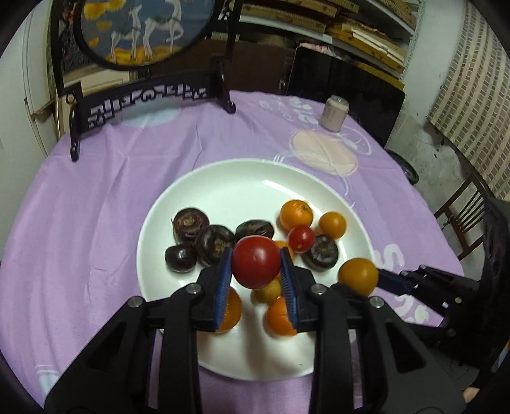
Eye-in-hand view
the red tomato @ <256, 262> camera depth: 10.2 centimeters
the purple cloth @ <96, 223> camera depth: 18.5 centimeters
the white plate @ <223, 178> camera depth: 24.8 centimeters
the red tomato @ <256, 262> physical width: 2.8 centimeters
